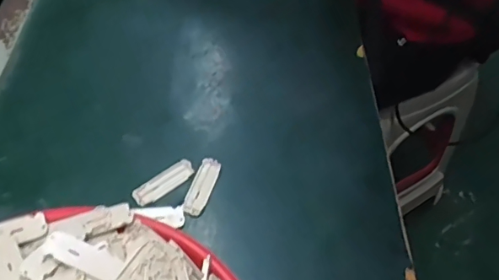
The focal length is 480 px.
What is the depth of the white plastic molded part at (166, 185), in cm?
43.8
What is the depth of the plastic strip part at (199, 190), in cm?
43.7
